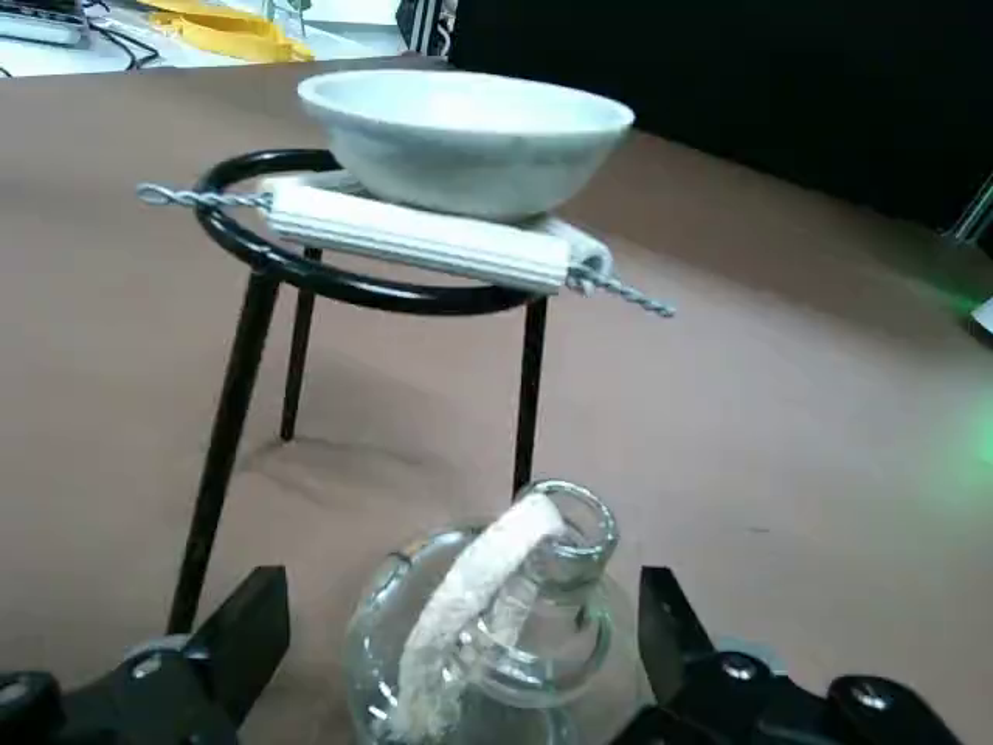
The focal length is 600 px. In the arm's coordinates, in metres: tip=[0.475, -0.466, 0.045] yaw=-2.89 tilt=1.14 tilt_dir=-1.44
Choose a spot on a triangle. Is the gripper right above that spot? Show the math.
Triangle: pixel (418, 235)
Where the gripper would land: (467, 576)
Gap right in the image ≈ -0.028 m
Gap up in the image ≈ 0.003 m
Image right, in the arm's axes = (cos(yaw), sin(yaw)) = (cos(-2.89), sin(-2.89)) = (-0.969, -0.249)
Image up, in the arm's axes = (-sin(yaw), cos(yaw)) = (0.249, -0.969)
Move = gap right × image right + gap up × image up = -0.028 × (-0.969, -0.249) + 0.003 × (0.249, -0.969) = (0.028, 0.004) m
New position = tip + move = (0.475, -0.466) + (0.028, 0.004) = (0.503, -0.462) m
Length of the move = √(0.028² + 0.004²) = 0.028 m
Lined up (within 0.02 m)? 0.028 ≥ 0.02, so no
